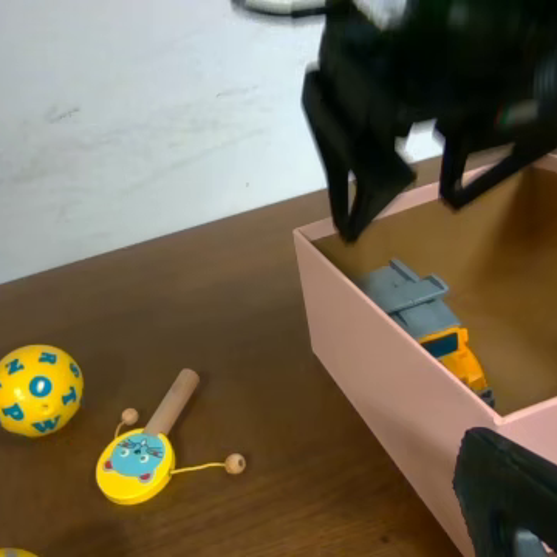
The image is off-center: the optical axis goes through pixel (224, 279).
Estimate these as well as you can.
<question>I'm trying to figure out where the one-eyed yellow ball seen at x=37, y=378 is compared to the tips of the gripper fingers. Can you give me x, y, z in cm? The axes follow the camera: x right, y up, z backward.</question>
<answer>(-12.1, -3.1, -23.6)</answer>
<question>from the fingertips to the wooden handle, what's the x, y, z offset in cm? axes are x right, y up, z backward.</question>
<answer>(-3.2, -5.0, -25.1)</answer>
